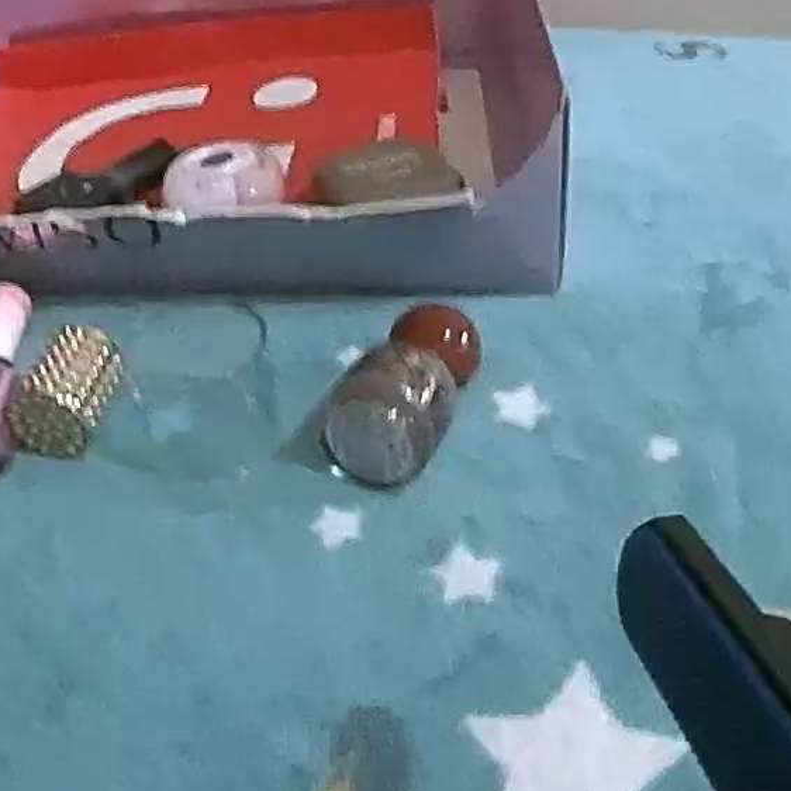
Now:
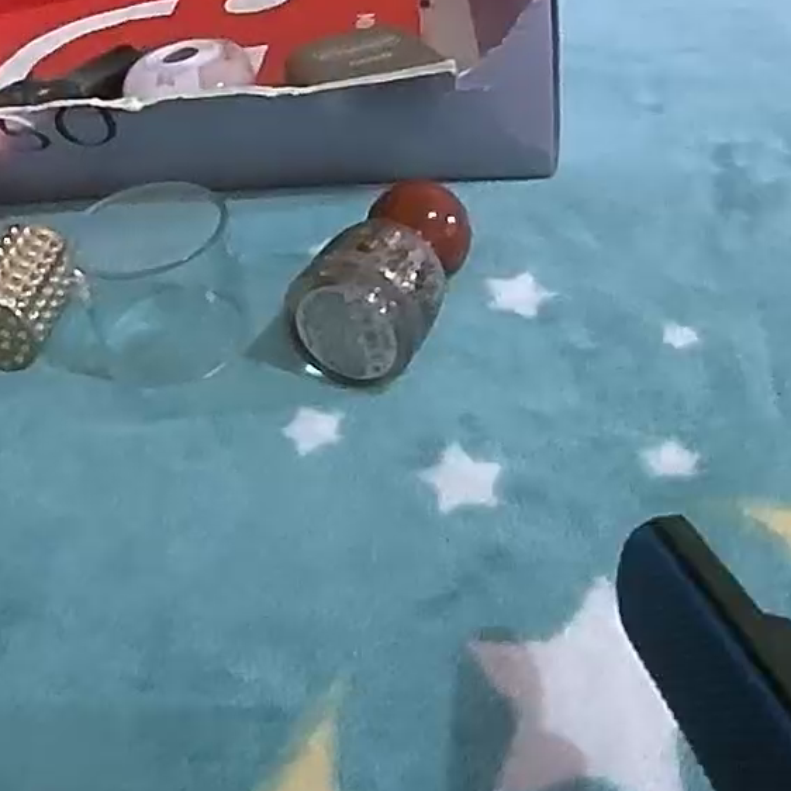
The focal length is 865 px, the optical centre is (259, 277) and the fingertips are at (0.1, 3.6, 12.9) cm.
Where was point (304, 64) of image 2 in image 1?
[332, 178]
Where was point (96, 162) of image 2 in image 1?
[139, 262]
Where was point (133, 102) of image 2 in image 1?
[177, 214]
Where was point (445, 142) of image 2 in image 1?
[459, 263]
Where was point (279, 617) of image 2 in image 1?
[304, 692]
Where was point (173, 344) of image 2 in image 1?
[212, 442]
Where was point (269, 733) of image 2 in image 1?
out of view
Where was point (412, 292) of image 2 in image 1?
[427, 408]
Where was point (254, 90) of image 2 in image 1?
[289, 210]
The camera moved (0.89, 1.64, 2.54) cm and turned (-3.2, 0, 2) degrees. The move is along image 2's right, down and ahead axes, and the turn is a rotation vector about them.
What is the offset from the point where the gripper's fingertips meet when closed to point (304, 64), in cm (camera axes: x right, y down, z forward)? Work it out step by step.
Match in image 1: (332, 178)
Lens distortion: too large to triangulate
Depth by eye ≈ 28.3 cm
Right of the camera = (x - centre x) · depth / focal length = (304 - 259) · 28.3 / 865 = 1.5 cm
Down from the camera = (y - centre y) · depth / focal length = (64 - 277) · 28.3 / 865 = -7.0 cm
From the fingertips = (right, down, depth) - fingertips = (1.5, -7.0, 28.3) - (0.1, 3.6, 12.9) = (1.4, -10.6, 15.4) cm
Between the fingers? no
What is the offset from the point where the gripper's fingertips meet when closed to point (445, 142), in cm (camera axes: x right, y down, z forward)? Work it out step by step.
Match in image 1: (459, 263)
Lens distortion: small
Without the rotation = (459, 263) rotated by (3.2, 0, -2) degrees = (458, 208)
Parallax in y = 208 - 142 = 66 px
Pixels from centre = 208 - 277 = -69 px
Depth = (focal length · move down - pixels from centre · move ahead) / parallax = (865 · 1.64 - (-69) · 2.54) / 66 = (1418.6 - (-175.26)) / 66 = 1593.86 / 66 = 24.1 cm
Right of the camera ≈ 5.3 cm
Down from the camera ≈ -3.9 cm
From the fingertips = (right, down, depth) - fingertips = (5.3, -3.9, 24.1) - (0.1, 3.6, 12.9) = (5.2, -7.5, 11.2) cm
Between the fingers? no
